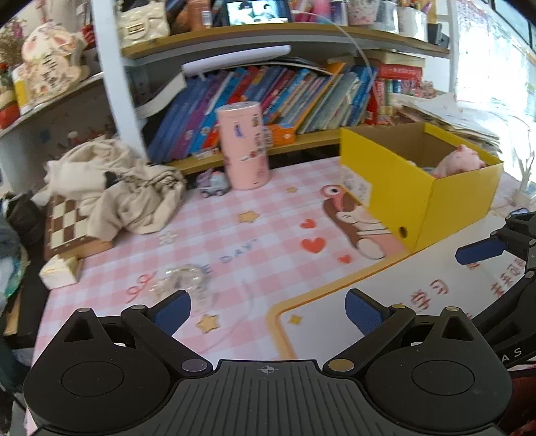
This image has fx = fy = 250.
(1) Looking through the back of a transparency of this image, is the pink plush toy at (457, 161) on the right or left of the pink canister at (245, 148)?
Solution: left
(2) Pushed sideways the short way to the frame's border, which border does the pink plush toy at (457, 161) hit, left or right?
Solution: right
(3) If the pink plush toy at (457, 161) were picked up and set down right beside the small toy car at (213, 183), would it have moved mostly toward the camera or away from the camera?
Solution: away from the camera
